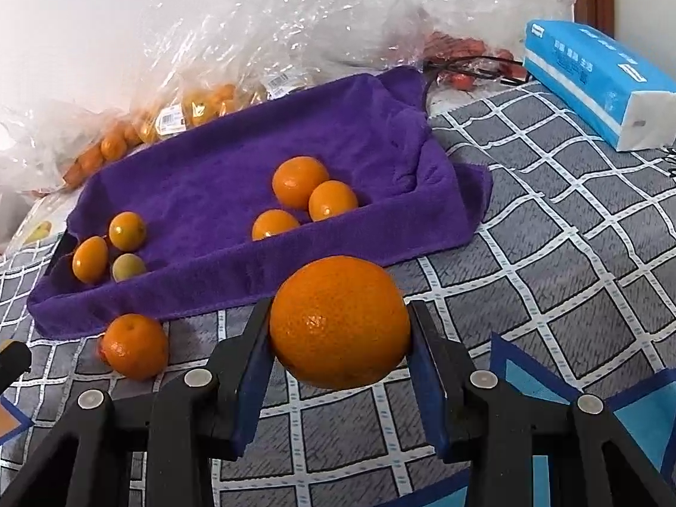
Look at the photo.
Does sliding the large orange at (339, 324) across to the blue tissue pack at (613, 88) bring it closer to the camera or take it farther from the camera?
farther

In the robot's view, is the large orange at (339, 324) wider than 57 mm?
no

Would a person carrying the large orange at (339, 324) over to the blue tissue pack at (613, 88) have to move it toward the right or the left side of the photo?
right

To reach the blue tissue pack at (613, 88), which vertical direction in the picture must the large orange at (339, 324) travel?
up

